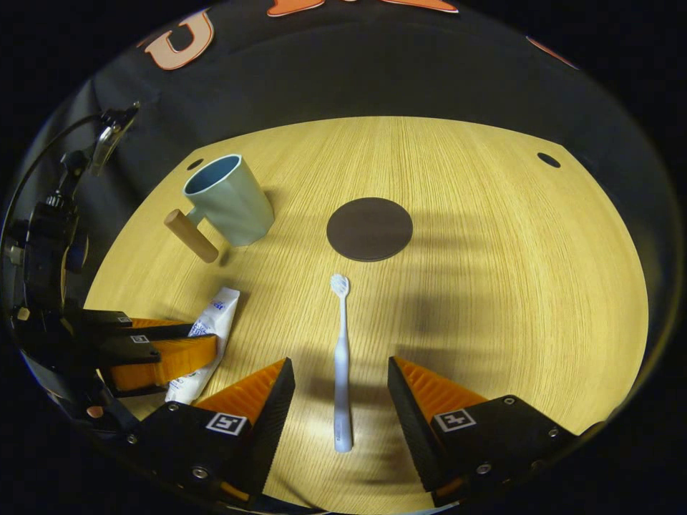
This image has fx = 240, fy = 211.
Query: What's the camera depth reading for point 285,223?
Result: 24.4cm
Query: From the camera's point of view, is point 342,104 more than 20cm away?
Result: yes
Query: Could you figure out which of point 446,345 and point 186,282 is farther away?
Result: point 186,282
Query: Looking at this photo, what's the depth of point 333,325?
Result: 17.1cm
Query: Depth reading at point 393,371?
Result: 12.2cm
